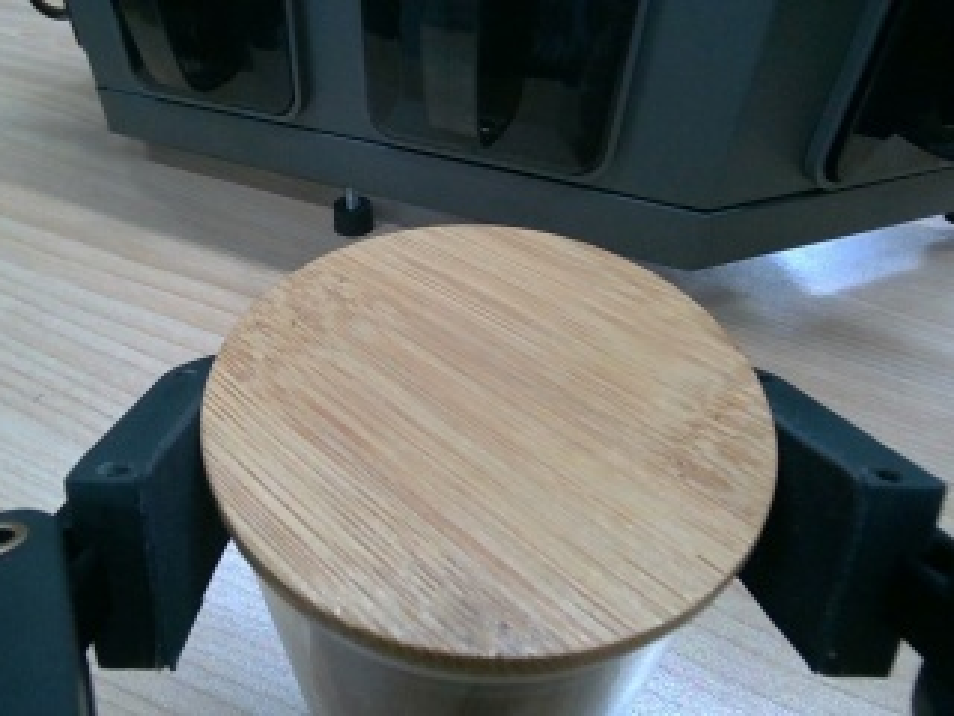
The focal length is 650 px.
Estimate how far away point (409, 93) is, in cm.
20.5
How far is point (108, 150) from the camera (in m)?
0.32
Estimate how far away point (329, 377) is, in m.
0.07
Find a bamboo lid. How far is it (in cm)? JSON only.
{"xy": [487, 419], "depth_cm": 6.3}
